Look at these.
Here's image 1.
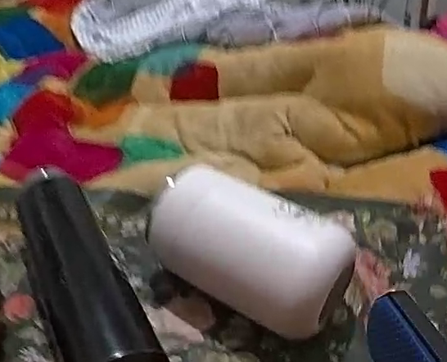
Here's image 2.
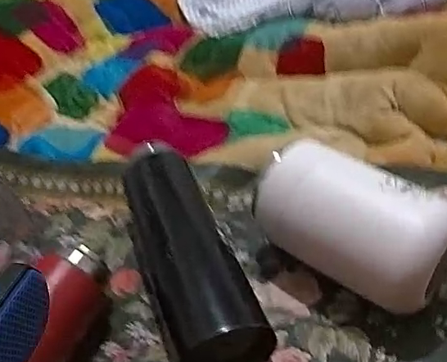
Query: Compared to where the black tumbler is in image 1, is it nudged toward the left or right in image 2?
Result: right
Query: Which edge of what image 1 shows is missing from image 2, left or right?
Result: right
